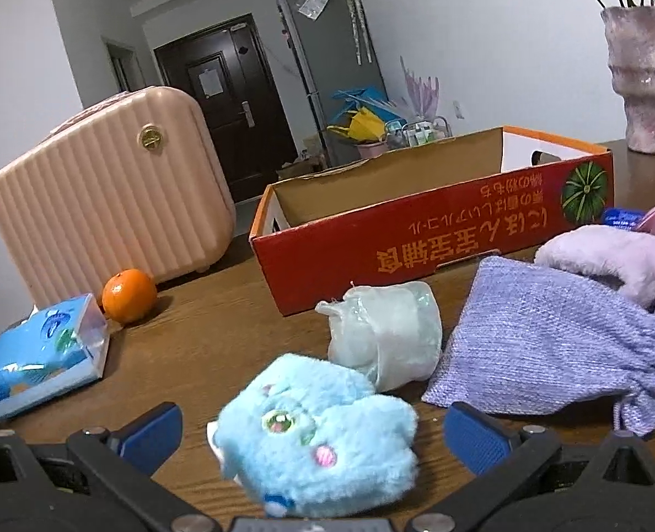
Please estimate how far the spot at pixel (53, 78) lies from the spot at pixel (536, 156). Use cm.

Around 282.5 cm.

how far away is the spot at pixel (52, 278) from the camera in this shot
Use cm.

It's 44.6 cm away.

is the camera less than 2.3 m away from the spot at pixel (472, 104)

Yes.

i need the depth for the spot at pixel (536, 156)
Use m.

0.431 m from the camera.

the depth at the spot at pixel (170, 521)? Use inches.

The spot at pixel (170, 521) sits about 2.2 in away.

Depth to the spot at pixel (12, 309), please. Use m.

Approximately 2.543 m.

